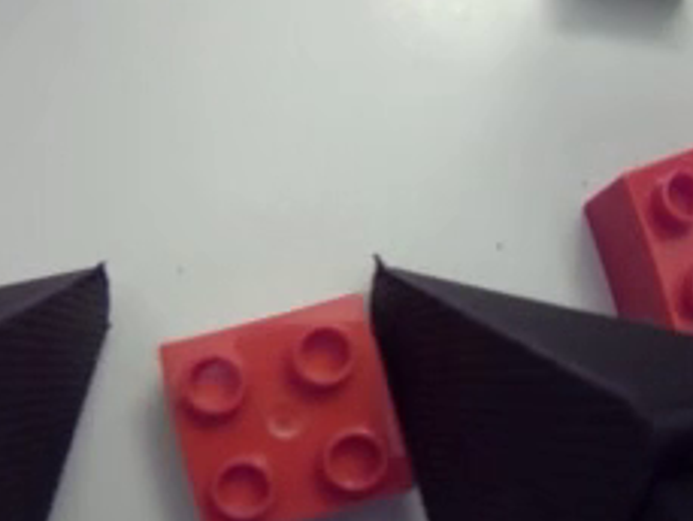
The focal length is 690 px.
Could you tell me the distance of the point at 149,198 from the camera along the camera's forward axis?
0.122 meters

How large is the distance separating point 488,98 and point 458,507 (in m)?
0.080

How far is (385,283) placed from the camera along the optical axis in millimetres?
106

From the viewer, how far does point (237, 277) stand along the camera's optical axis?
0.397ft

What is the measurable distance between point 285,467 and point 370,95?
70 millimetres

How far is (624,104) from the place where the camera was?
0.431 feet

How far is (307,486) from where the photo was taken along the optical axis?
99 millimetres

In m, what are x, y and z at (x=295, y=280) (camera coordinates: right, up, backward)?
(-0.009, -0.004, -0.121)

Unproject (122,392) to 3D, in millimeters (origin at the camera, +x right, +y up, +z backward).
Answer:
(-38, -25, -116)

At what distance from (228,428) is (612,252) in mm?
73

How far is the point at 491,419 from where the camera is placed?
0.072 metres

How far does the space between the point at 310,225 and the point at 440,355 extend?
0.152ft

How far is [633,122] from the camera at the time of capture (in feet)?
0.429

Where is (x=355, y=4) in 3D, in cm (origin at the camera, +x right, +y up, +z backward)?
(0.3, 5.1, -13.2)

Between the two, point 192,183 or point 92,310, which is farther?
point 192,183

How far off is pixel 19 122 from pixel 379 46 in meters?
0.074

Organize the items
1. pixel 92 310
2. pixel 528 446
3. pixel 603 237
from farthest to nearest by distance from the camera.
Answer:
pixel 603 237
pixel 92 310
pixel 528 446

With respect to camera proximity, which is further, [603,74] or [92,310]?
[603,74]

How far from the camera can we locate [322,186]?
4.92 inches

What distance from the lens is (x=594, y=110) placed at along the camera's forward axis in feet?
0.429

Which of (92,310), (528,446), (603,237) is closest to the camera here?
(528,446)

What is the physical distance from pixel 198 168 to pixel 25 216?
35 millimetres
